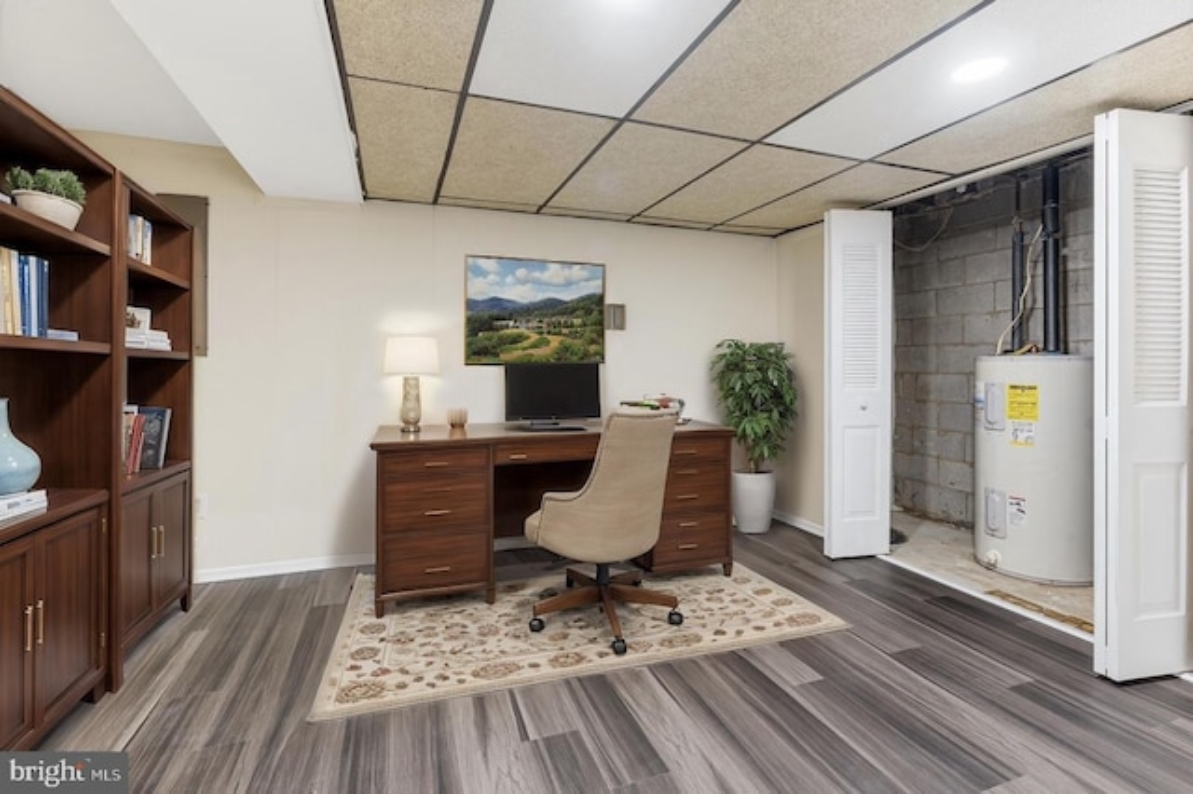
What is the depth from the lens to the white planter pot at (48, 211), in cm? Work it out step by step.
Edges: (13, 191), (79, 220)
Real span across the line of sight ~ 23.3 cm
Span in pixels = sqrt((79 - 13)**2 + (220 - 191)**2) = 72 px
Focal length ~ 560 px
Depth = focal length * real span / span in pixels = 560 * 23.3 / 72 = 181.2 cm
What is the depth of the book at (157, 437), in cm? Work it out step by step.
Edges: (154, 406), (156, 469)
Real span across the line of sight ~ 30.3 cm
Span in pixels = sqrt((156 - 154)**2 + (469 - 406)**2) = 63 px
Depth = focal length * real span / span in pixels = 560 * 30.3 / 63 = 269.3 cm
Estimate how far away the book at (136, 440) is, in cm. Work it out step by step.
Edges: (137, 413), (129, 474)
Real span across the line of sight ~ 28.1 cm
Span in pixels = sqrt((137 - 129)**2 + (474 - 413)**2) = 62 px
Depth = focal length * real span / span in pixels = 560 * 28.1 / 62 = 253.8 cm
